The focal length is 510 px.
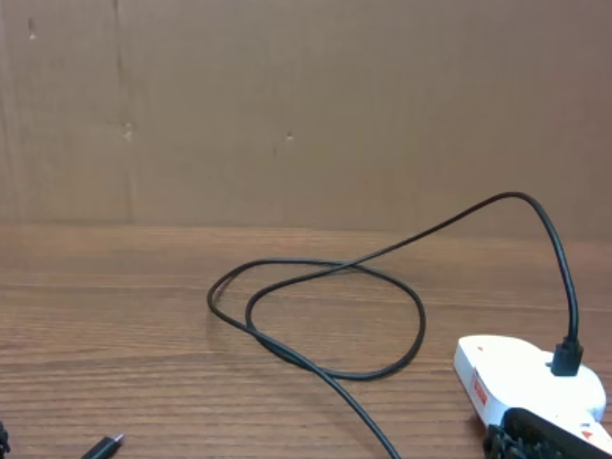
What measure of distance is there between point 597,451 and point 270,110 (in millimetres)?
538

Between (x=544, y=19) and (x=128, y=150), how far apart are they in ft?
1.56

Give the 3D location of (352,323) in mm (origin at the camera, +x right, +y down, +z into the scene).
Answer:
(40, 84, 452)

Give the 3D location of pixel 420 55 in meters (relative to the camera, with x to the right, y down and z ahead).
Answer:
(0.122, -0.188, 0.569)

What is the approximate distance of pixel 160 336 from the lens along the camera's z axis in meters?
0.41

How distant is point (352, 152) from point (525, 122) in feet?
0.64

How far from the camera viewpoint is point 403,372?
396 mm

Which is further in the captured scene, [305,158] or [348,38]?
[305,158]

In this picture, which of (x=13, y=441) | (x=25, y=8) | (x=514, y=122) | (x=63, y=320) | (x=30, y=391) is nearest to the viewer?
(x=13, y=441)

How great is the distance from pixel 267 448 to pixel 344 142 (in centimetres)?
38.0

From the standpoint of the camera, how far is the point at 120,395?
0.35 metres

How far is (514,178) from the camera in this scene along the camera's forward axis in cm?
62.9

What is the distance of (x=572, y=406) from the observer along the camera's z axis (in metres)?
0.30

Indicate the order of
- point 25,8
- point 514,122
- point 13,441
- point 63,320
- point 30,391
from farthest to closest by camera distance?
point 514,122, point 25,8, point 63,320, point 30,391, point 13,441

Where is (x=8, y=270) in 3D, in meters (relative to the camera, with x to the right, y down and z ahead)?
(-0.310, 0.043, 0.497)

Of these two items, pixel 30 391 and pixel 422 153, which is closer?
pixel 30 391

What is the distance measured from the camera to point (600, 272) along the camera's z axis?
22.68 inches

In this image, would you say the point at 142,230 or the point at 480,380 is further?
the point at 142,230

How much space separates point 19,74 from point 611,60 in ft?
2.13

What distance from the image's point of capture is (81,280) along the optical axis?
1.607 feet

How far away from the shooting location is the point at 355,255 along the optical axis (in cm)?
57.5

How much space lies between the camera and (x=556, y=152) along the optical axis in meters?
0.62

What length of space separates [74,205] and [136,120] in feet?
0.46
